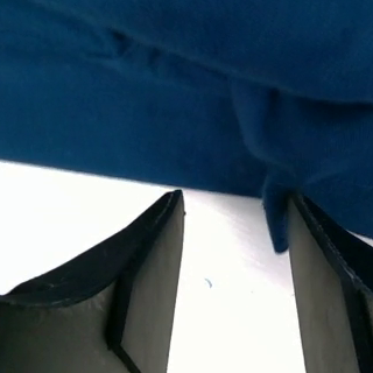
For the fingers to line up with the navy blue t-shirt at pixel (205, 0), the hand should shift 0.5 cm left.
